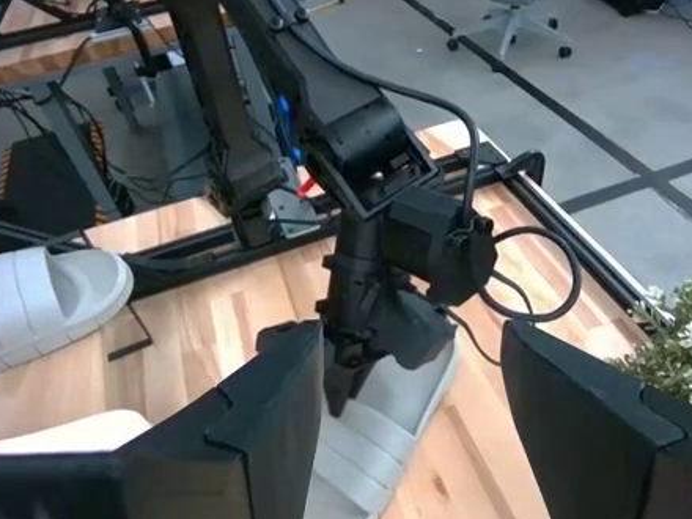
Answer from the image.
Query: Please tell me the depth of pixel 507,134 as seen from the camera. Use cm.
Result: Estimated at 228.5 cm.
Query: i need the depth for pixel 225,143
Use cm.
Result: Close to 57.6 cm.
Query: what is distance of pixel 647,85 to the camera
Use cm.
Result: Somewhere near 243.7 cm.
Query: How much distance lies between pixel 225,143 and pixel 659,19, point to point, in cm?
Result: Roughly 337.5 cm in a straight line.
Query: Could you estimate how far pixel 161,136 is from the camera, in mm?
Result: 2468 mm from the camera.
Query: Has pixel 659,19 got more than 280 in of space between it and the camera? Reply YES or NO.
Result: NO
